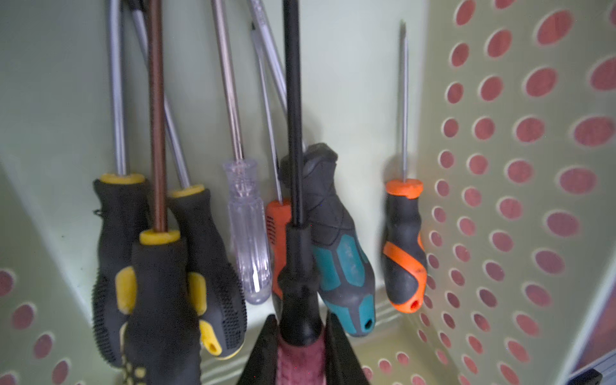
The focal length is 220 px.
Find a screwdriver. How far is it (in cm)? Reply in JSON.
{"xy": [215, 289], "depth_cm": 9.9}
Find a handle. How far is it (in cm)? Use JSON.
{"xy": [347, 274], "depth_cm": 11.0}
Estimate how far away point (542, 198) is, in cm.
7.9
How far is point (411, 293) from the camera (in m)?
0.133
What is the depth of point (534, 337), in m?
0.089
